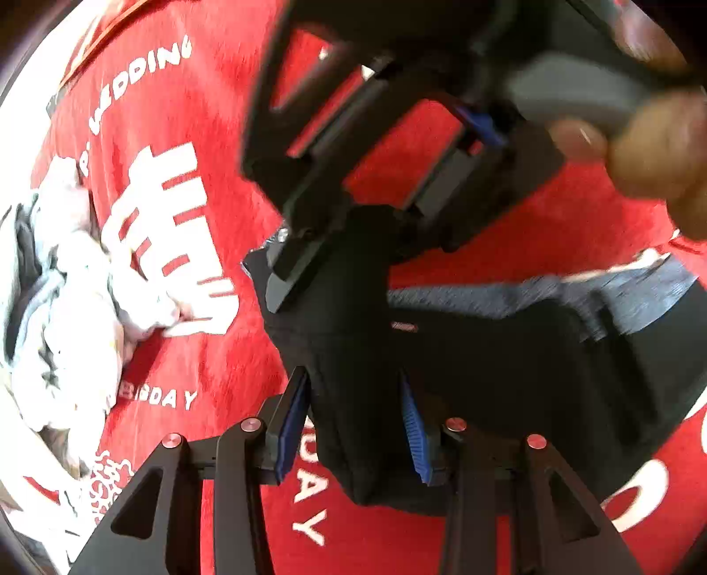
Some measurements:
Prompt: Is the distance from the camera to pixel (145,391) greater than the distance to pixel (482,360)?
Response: yes

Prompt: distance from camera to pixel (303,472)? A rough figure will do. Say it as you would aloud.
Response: twenty centimetres

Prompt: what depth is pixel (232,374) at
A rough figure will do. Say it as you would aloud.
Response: twenty-nine centimetres

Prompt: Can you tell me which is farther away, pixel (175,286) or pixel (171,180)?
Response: pixel (175,286)

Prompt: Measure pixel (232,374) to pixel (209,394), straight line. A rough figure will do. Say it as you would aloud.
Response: four centimetres

